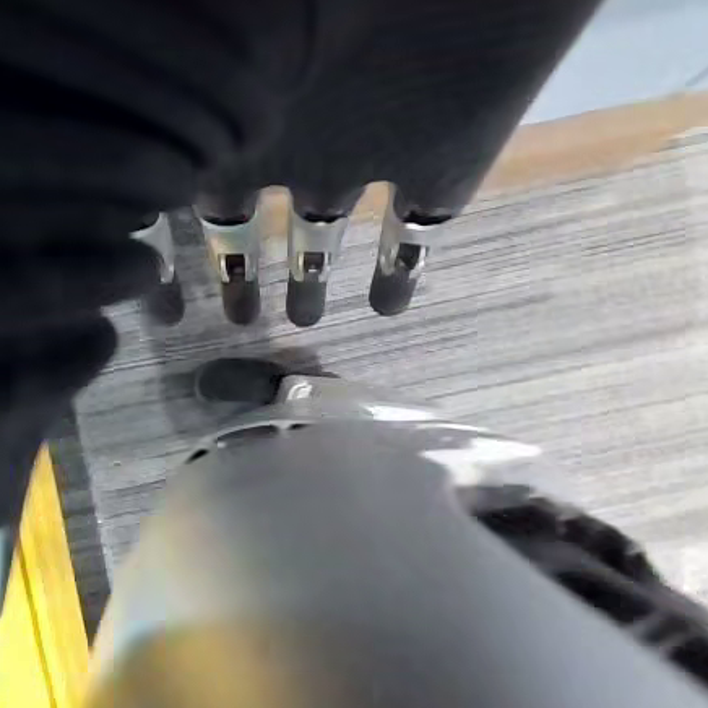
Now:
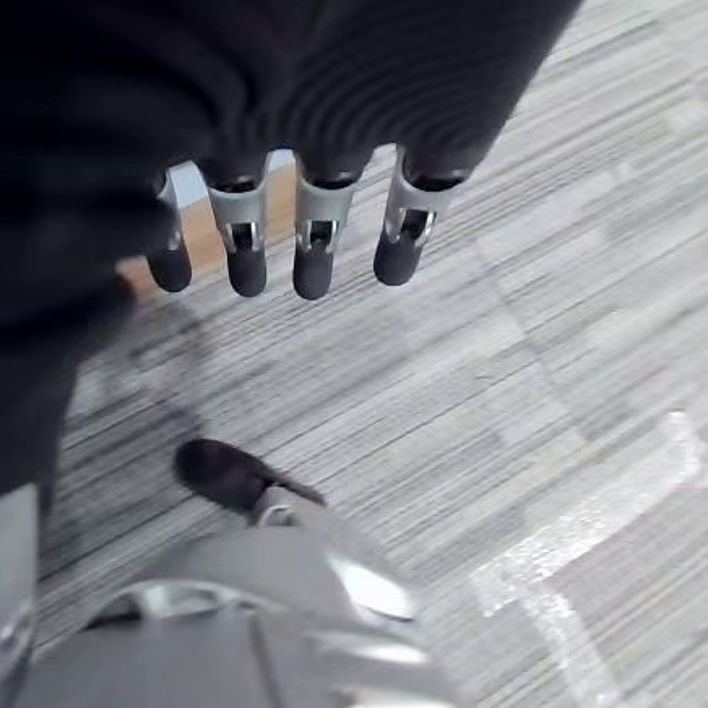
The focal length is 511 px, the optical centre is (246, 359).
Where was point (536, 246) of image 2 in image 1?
out of view
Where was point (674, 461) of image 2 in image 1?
out of view
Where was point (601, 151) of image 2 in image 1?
out of view
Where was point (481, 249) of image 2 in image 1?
out of view
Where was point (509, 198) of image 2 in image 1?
out of view
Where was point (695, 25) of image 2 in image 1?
out of view
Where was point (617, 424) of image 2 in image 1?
out of view
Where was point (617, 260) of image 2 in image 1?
out of view
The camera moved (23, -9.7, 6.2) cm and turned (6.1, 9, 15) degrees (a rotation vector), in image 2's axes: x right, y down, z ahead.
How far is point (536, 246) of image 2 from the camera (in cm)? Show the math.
Match in image 1: out of view, so can't triangulate
Estimated depth ≈ 66.2 cm
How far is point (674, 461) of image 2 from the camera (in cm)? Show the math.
Match in image 1: out of view, so can't triangulate
Estimated depth ≈ 64.5 cm
